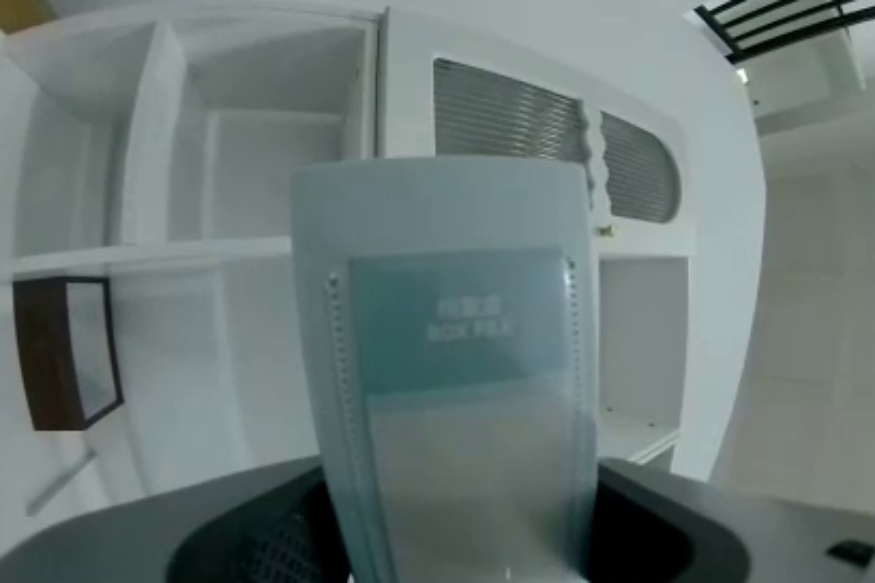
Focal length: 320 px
the label near (464, 320) max extent: 0.052m.
estimated depth of the label near (464, 320): 0.078m.
the label near (464, 320) est. width: 0.033m.
